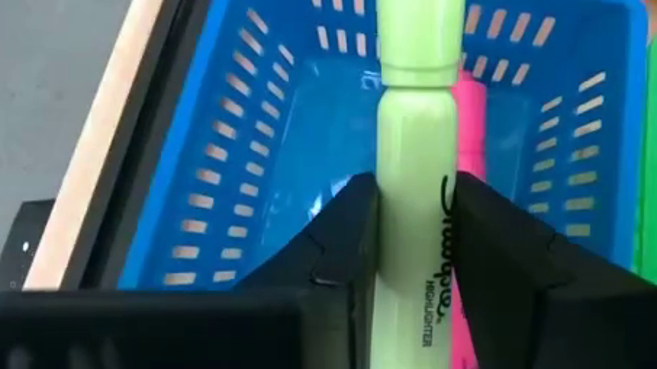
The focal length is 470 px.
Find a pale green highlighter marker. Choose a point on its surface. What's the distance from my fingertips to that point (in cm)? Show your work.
Where the fingertips would meet: at (416, 197), depth: about 11.0 cm
Pale green highlighter marker: at (416, 98), depth: about 9.3 cm
Ahead = object depth - fingertip depth = 9.3 - 11.0 = -1.7 cm
Right of the fingertips: about -0.1 cm
Down from the fingertips: about -2.2 cm
Straight-line distance = sqrt(ahead^2 + right^2 + down^2) = sqrt((-1.7)^2 + (-0.1)^2 + (-2.2)^2) = 2.8 cm
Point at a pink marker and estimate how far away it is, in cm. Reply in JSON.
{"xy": [469, 118], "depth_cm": 14.8}
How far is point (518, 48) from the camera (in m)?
0.145
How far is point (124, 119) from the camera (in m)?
0.161
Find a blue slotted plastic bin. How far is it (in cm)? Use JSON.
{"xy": [254, 125], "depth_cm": 15.2}
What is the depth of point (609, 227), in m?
0.108
